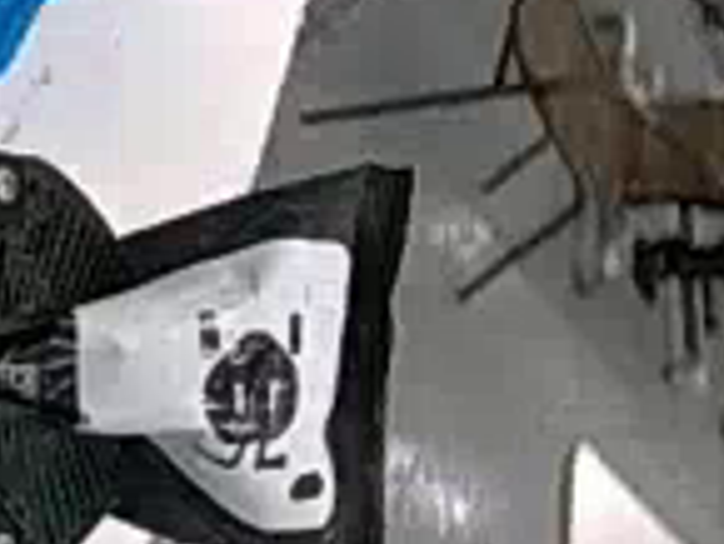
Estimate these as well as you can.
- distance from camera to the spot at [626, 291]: 329.6 cm
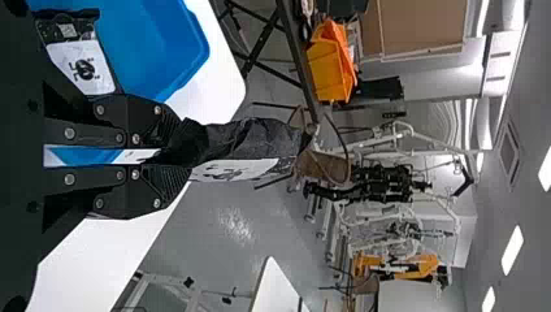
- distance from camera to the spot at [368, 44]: 331.7 cm
